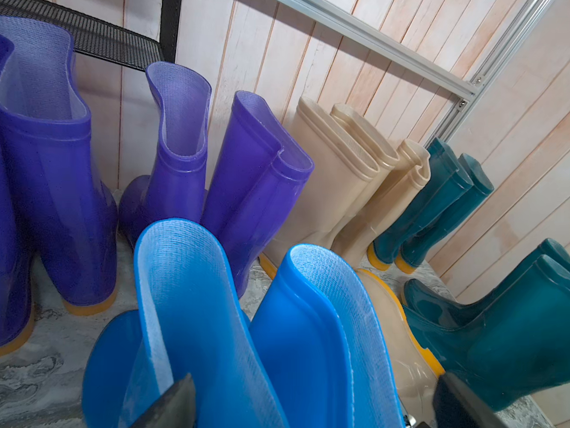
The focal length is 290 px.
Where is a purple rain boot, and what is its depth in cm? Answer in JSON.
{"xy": [263, 169], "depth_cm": 31.0}
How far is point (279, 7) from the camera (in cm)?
46.6
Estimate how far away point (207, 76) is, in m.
0.485
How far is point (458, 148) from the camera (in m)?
0.794
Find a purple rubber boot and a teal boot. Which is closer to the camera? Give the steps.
Purple rubber boot: at (66, 208), depth ≈ 23.3 cm
Teal boot: at (549, 333), depth ≈ 41.1 cm
Comparison: 23.3 < 41.1
Closer: purple rubber boot
